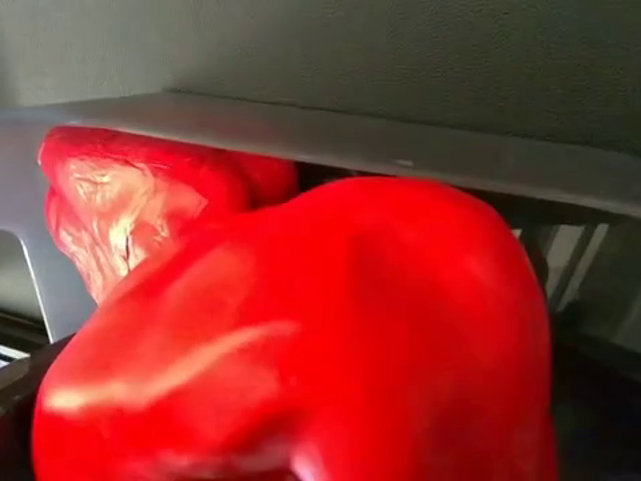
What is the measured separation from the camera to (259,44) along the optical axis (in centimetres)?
13.8

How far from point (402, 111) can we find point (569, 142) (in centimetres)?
4.8

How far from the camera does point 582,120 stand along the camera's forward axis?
12.8 centimetres

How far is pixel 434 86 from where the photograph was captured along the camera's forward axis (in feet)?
0.43

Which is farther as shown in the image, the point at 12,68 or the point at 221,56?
the point at 12,68

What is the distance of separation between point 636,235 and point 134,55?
17.5cm

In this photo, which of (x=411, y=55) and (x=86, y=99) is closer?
(x=411, y=55)

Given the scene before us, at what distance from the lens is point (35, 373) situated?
64 millimetres

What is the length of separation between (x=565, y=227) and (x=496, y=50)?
59 millimetres

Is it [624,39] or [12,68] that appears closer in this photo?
[624,39]

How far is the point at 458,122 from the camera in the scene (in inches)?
5.31

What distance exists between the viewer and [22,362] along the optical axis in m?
0.07

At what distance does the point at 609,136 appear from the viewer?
128 mm

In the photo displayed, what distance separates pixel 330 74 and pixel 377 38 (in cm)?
1.7

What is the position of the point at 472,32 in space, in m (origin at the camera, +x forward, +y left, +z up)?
(0.124, -0.042, 0.058)

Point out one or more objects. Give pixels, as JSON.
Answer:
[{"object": "large red pepper", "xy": [318, 349]}]

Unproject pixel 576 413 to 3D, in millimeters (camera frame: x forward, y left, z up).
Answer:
(81, -46, -31)

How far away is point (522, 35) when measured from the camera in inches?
4.80
